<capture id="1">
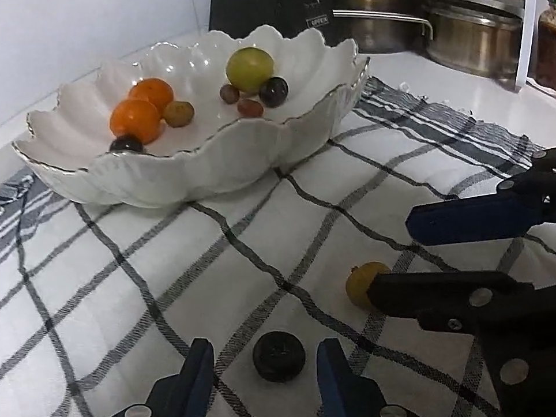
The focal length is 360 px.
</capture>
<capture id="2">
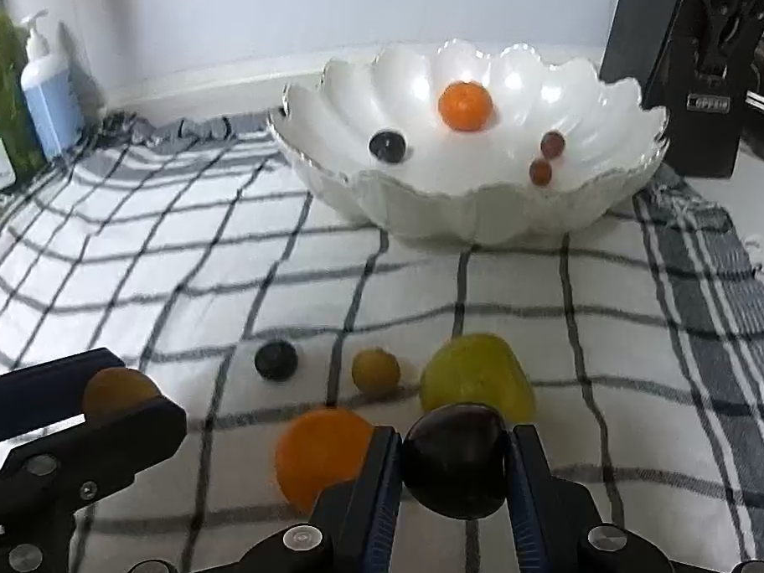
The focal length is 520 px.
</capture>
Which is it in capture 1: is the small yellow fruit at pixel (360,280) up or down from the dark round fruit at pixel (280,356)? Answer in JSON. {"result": "up"}
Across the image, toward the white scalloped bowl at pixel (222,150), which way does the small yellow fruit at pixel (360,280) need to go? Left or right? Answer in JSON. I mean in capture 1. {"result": "left"}
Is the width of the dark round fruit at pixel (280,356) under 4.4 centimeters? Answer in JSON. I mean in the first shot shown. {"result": true}
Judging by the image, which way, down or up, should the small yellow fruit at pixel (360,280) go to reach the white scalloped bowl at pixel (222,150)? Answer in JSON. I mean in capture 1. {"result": "up"}
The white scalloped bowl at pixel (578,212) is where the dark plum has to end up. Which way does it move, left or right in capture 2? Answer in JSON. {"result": "right"}
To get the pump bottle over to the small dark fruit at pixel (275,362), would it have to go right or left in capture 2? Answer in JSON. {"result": "right"}
